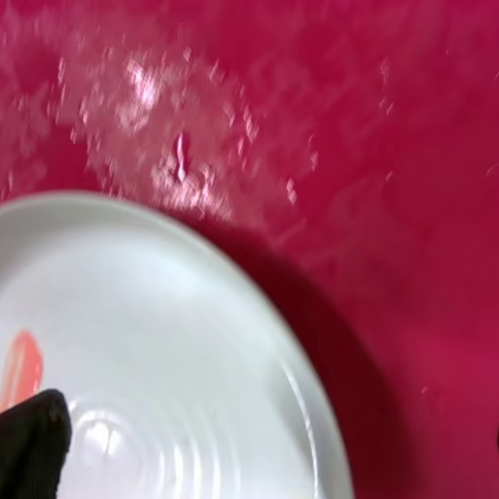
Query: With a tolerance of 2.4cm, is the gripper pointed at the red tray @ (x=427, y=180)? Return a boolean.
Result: false
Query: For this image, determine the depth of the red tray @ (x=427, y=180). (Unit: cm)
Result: 12.7cm
